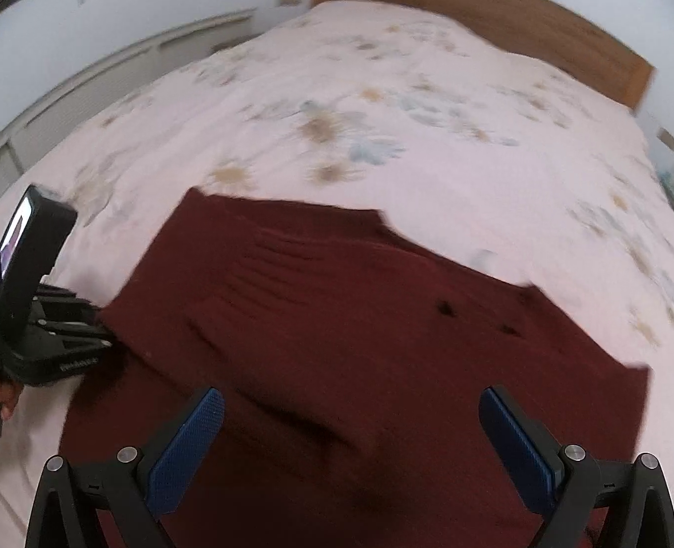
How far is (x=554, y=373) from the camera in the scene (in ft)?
0.660

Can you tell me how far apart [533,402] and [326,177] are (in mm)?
303

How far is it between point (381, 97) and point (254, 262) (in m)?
0.456

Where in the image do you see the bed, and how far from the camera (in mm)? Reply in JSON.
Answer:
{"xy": [410, 108], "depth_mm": 498}

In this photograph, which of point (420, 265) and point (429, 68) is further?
point (429, 68)

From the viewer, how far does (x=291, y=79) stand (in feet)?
1.846

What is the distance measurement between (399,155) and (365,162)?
0.175 ft

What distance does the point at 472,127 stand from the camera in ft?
1.580

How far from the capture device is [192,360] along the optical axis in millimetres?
189

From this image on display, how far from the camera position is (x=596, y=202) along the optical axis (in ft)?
1.287

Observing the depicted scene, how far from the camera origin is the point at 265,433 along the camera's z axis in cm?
16.3

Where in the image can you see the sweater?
(360, 346)

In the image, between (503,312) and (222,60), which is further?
(222,60)

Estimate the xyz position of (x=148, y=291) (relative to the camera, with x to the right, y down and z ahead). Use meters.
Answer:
(-0.152, 0.011, 0.214)

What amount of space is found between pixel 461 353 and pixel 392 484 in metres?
0.108

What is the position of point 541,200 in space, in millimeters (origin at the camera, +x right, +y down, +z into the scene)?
(292, -113, 361)

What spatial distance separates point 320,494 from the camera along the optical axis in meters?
0.147

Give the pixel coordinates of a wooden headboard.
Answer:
(484, 14)

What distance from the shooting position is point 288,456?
158mm

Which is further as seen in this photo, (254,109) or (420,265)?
(254,109)
